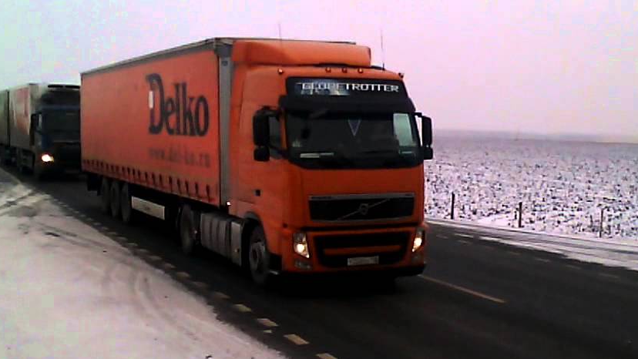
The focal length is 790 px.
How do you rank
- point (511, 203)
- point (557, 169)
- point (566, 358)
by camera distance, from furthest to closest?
1. point (557, 169)
2. point (511, 203)
3. point (566, 358)

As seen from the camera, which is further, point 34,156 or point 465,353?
point 34,156

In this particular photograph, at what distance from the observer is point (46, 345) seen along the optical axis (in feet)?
28.1

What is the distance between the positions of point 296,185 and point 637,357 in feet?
16.3

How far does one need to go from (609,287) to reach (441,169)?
5306 centimetres

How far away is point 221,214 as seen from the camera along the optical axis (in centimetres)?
1391

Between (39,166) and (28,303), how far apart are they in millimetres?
23307

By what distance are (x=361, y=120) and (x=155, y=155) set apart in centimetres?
681

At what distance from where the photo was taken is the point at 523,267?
1517cm

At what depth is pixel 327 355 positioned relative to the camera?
336 inches

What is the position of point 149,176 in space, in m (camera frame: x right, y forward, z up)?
(-3.74, 17.63, 0.07)

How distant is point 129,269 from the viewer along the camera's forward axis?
13.6m

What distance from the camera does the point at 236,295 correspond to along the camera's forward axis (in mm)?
11760

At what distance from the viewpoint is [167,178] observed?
642 inches

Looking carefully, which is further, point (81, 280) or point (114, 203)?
point (114, 203)

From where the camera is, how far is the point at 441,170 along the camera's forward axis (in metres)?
64.6

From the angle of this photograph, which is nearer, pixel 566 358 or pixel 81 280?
pixel 566 358

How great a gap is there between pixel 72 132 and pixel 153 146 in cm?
1625

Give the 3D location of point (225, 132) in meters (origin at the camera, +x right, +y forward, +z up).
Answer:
(-1.56, 13.29, 0.78)

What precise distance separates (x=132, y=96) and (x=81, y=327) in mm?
10399

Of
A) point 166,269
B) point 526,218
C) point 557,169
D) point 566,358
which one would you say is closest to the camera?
point 566,358

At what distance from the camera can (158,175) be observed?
17.0 metres

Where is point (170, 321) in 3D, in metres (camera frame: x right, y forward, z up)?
(-1.84, 9.83, -1.76)
